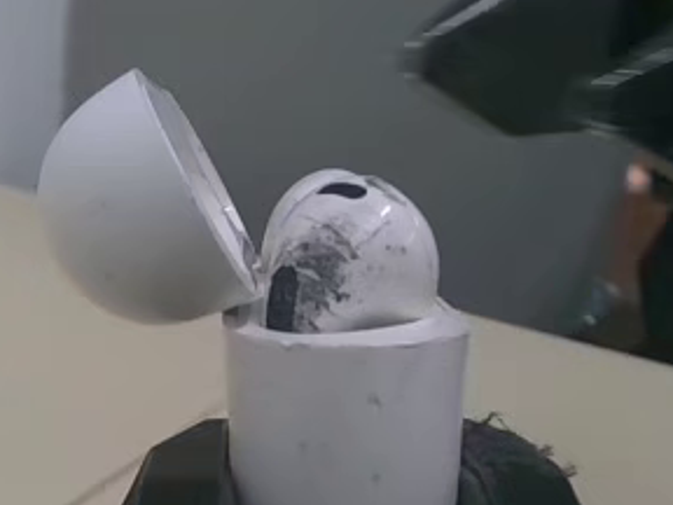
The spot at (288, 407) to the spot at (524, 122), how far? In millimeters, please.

103 mm or so.

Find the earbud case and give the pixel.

(347, 475)

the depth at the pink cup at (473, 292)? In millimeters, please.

I'd need a view that shows the pink cup, and this one doesn't.

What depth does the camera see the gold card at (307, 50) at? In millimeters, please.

I don't see the gold card anywhere in the frame.

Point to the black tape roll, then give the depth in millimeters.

I'd need a view that shows the black tape roll, and this one doesn't.

